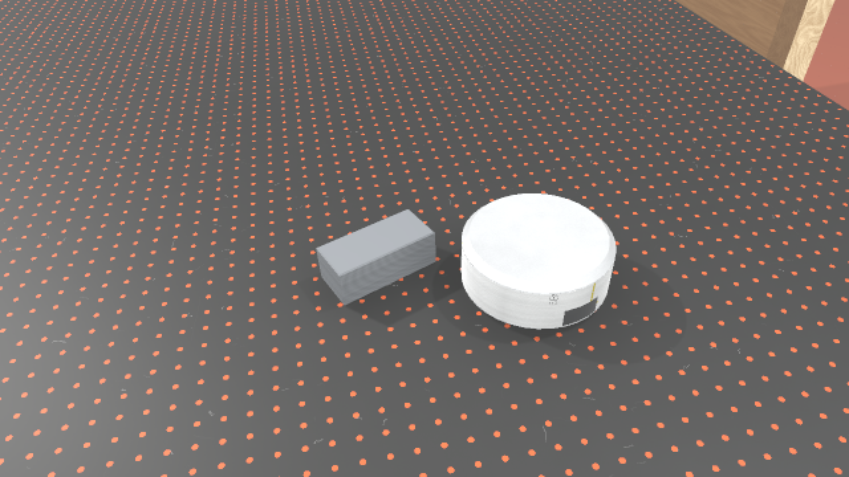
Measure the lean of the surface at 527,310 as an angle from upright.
approx. 0°
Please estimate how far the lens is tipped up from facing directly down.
approx. 50°
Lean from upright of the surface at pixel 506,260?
approx. 90°
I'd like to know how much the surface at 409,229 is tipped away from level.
approx. 0°
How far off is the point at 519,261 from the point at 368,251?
approx. 0.09 m
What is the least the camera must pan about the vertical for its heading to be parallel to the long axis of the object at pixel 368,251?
approx. 58°
